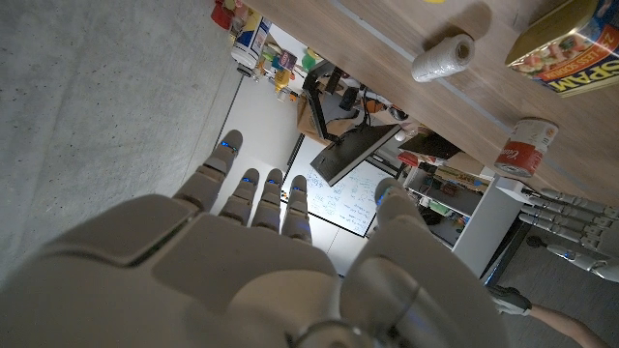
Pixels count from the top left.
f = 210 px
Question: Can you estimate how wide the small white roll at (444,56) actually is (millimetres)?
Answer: 49 mm

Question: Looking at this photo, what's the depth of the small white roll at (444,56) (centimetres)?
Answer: 33.8 cm

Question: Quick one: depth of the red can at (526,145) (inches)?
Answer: 17.2 in

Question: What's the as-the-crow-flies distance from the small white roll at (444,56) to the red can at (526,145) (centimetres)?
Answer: 27.6 cm

